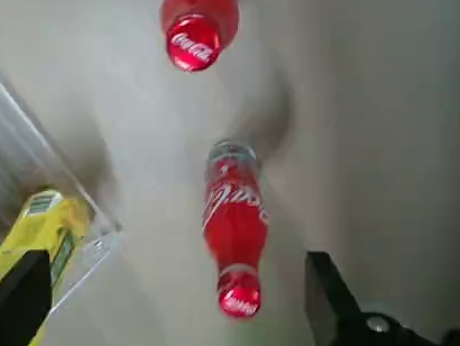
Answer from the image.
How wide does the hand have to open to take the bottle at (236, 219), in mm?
48 millimeters

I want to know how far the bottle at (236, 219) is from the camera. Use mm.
328 millimeters

